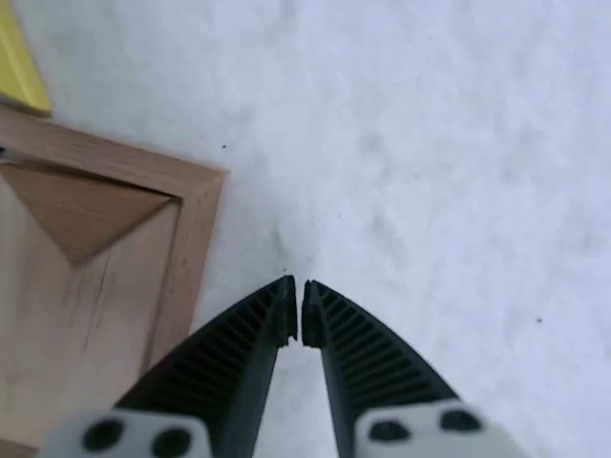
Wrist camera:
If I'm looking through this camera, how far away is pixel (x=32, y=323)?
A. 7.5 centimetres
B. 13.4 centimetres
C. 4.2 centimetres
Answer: B
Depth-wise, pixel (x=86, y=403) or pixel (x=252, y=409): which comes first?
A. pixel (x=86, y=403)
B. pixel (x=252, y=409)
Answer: B
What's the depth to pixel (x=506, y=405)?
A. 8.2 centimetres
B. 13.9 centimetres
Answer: B
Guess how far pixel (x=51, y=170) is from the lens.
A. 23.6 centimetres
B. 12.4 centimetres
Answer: B
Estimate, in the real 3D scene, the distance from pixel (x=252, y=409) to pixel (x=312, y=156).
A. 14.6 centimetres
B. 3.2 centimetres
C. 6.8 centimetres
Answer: C
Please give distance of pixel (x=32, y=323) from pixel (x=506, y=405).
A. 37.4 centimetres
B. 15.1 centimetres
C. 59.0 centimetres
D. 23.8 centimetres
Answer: B
